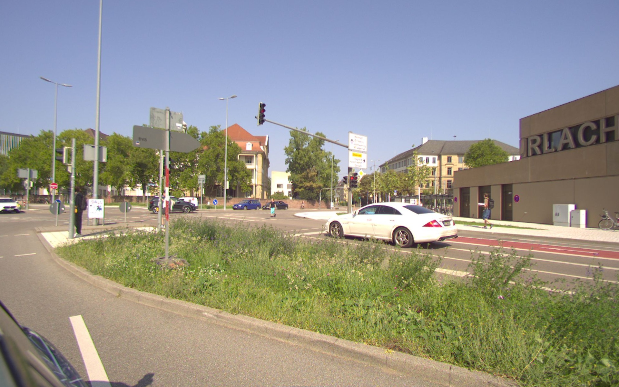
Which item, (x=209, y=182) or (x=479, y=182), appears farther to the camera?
(x=209, y=182)

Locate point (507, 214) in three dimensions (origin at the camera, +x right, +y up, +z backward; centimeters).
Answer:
(1589, -172, -2519)

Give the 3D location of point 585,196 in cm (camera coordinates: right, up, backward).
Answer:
(1630, -23, -1866)

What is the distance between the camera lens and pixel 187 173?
7233cm

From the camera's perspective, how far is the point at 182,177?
2832 inches

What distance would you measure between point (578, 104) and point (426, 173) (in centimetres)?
967

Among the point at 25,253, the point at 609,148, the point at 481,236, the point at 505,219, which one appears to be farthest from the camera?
the point at 505,219

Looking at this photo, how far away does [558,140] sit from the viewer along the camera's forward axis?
2367cm

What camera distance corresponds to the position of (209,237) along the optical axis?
811cm

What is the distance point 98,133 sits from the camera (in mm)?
15743

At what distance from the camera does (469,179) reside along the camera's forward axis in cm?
3015

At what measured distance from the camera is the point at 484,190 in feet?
92.9

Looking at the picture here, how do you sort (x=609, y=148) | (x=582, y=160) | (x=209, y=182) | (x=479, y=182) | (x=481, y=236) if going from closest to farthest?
(x=481, y=236) < (x=609, y=148) < (x=582, y=160) < (x=479, y=182) < (x=209, y=182)

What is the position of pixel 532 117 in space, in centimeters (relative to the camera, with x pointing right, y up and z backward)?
(1611, 516, -2277)

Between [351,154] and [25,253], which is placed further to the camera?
[351,154]

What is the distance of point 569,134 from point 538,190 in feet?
13.2

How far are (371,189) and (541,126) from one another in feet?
75.5

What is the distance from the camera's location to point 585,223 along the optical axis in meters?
18.4

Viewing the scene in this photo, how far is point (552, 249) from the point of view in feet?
32.0

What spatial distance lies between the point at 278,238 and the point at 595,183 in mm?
20301

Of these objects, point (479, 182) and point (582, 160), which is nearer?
point (582, 160)

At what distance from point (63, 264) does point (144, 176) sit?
56848mm

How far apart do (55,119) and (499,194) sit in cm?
4094
